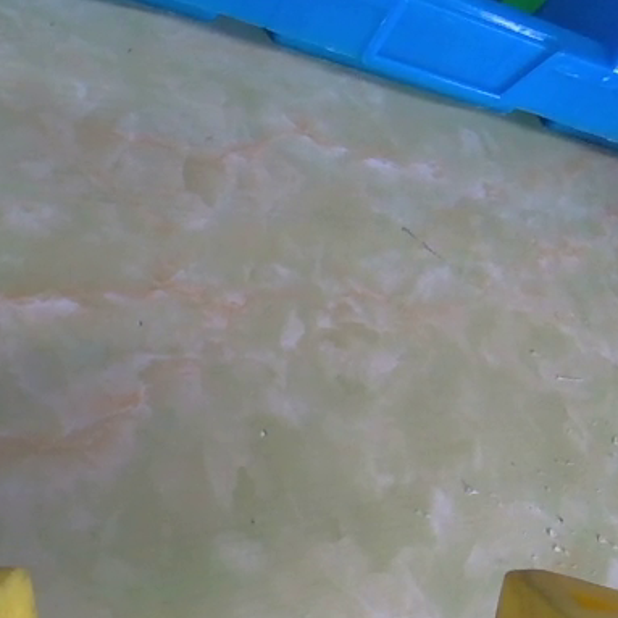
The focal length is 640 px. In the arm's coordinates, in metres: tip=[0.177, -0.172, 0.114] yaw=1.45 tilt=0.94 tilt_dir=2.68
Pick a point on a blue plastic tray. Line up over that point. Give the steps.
Blue plastic tray: pixel (578, 65)
Spot straight below the gripper: (121, 577)
Error right in the picture ≈ 0.151 m
Error up in the picture ≈ 0.195 m
Picture right, in the arm's axes = (cos(yaw), sin(yaw)) = (cos(1.45), sin(1.45)) = (0.121, 0.993)
Picture up, in the arm's axes = (-sin(yaw), cos(yaw)) = (-0.993, 0.121)
Move = error right * picture right + error up * picture up = 0.151 * (0.121, 0.993) + 0.195 * (-0.993, 0.121) = (-0.175, 0.174) m
Target = tip + move = (0.177, -0.172) + (-0.175, 0.174) = (0.002, 0.002) m
Distance to move = sqrt((-0.175)^2 + 0.174^2) = 0.247 m
Lined up before the move (within 0.02 m)? 0.247 >= 0.02, so no
